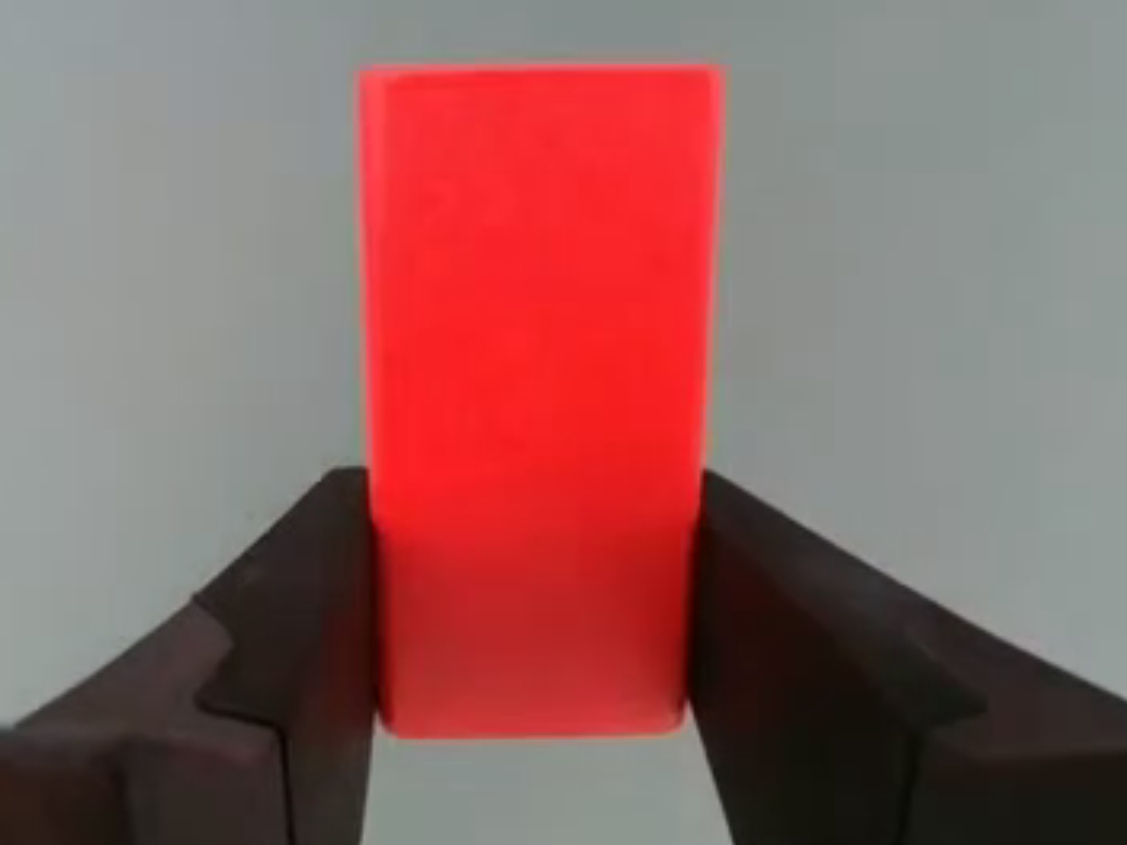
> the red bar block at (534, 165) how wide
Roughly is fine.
Width-wise, the red bar block at (534, 165) comes in at 3 centimetres.
